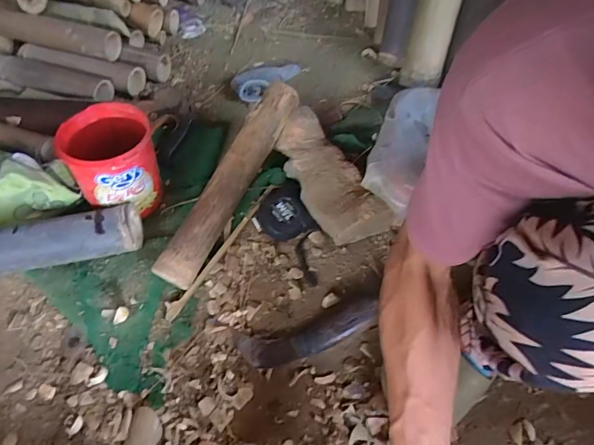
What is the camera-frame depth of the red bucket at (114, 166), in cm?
69.3
